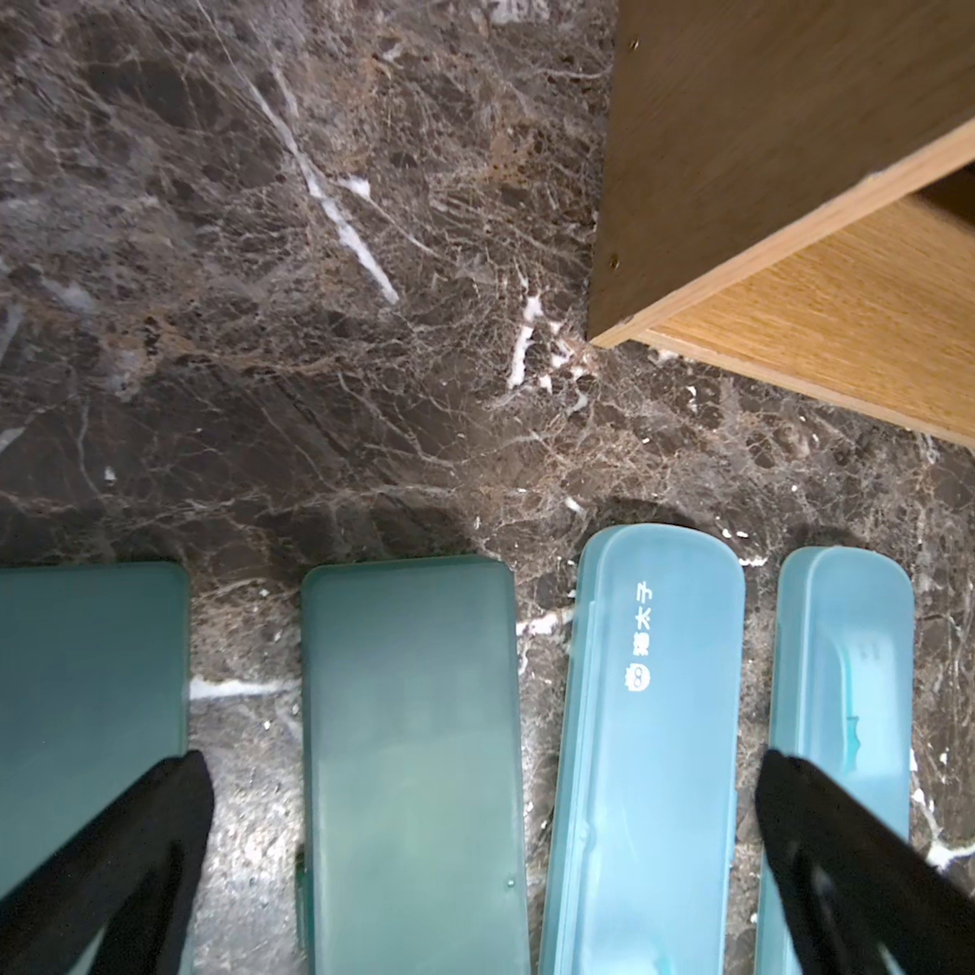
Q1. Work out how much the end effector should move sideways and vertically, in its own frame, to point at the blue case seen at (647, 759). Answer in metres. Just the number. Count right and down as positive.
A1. +0.056, +0.093

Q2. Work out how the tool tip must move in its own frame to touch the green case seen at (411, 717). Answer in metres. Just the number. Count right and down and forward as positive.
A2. -0.026, +0.051, +0.057

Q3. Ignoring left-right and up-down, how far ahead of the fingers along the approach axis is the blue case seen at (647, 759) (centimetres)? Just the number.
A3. 7.5

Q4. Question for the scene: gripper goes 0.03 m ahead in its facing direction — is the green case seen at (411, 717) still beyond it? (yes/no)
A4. yes

